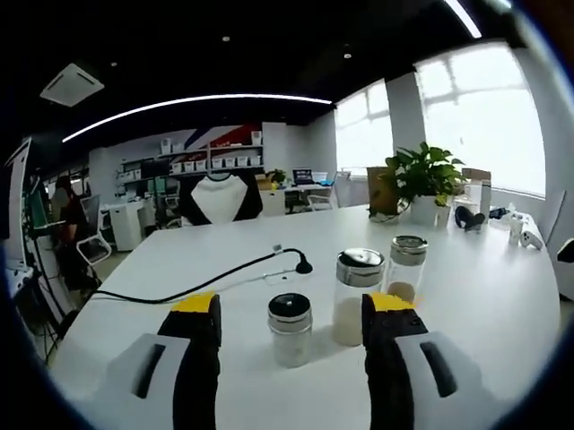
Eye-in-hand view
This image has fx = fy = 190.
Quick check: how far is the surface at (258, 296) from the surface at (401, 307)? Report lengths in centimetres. 29.6cm
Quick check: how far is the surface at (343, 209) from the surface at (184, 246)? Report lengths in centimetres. 90.5cm
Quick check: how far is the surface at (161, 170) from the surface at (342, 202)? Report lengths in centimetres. 315.1cm
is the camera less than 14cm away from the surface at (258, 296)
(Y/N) N
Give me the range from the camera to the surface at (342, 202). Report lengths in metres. 1.598m
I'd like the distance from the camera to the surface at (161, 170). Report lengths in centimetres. 279.2cm
